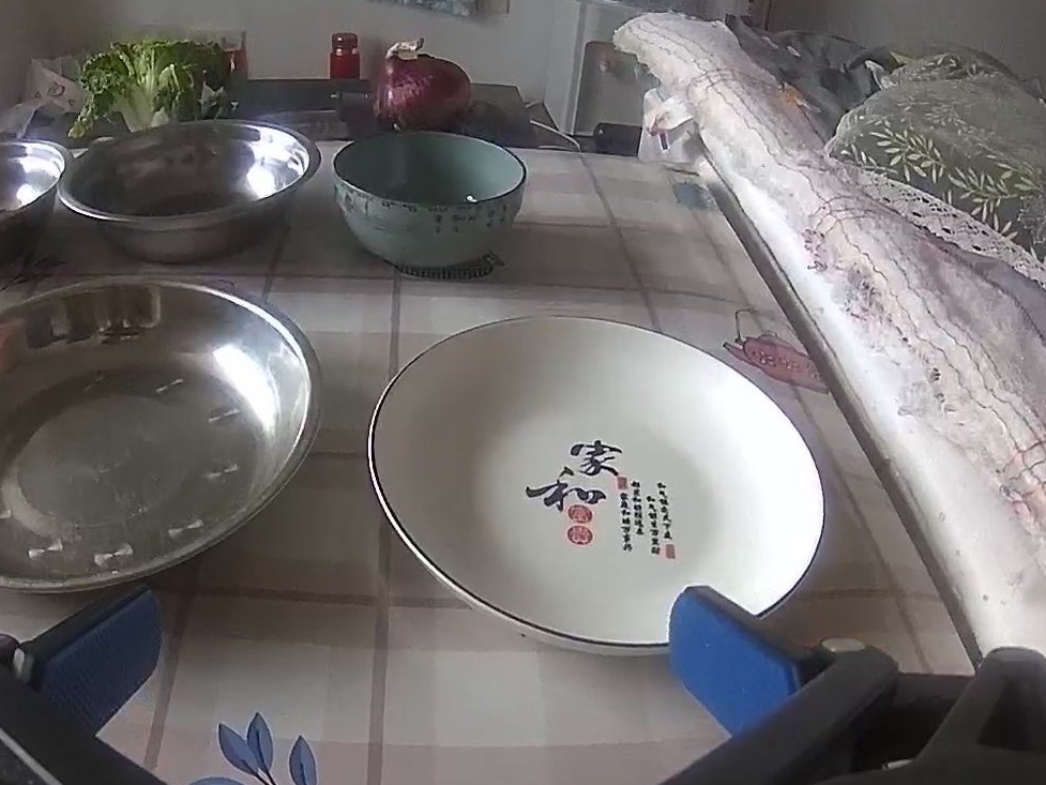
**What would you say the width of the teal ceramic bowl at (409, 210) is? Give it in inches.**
My estimate is 3.9 in.

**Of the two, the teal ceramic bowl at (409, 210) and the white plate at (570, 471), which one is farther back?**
The teal ceramic bowl is farther.

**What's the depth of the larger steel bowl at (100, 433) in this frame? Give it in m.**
About 0.344 m.

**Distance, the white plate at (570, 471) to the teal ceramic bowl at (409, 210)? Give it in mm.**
I get 169 mm.

